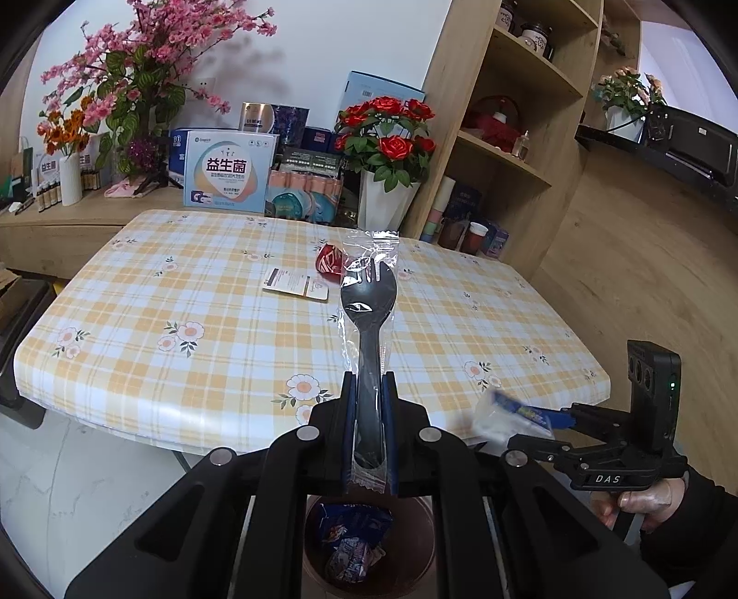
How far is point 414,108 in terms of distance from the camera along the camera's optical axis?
61.9 centimetres

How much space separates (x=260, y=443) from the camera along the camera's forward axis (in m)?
0.259

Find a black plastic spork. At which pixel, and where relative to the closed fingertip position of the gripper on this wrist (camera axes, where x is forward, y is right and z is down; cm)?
[368, 299], offset (1.2, 0.1, -3.8)

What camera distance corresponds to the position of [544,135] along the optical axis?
75.7 cm

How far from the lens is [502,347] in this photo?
50.6cm

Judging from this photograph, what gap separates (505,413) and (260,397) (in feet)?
0.827

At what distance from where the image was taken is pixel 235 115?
2.606ft

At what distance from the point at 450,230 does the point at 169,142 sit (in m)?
1.057

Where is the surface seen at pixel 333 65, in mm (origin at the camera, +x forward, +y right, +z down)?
(743, -120, -870)

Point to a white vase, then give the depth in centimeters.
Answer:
(385, 202), 76.3 centimeters

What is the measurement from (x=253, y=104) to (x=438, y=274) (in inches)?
29.65

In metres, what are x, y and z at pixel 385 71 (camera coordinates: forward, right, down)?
(0.782, 0.068, -0.868)

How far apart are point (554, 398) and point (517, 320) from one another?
235 millimetres

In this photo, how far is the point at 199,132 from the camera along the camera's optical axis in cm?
58.8

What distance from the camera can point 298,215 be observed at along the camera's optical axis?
732 mm

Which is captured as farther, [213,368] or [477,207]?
[477,207]

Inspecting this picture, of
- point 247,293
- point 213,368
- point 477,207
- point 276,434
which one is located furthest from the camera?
point 477,207

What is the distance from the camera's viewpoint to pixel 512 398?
224 millimetres

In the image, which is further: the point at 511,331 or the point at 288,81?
the point at 288,81
